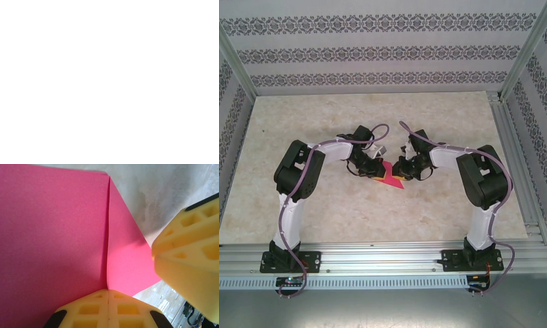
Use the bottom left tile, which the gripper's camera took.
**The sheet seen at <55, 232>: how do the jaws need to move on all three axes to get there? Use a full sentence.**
The arm brings its fingertips to the sheet seen at <55, 232> by translating the gripper 23 mm left, 52 mm up and 15 mm back.

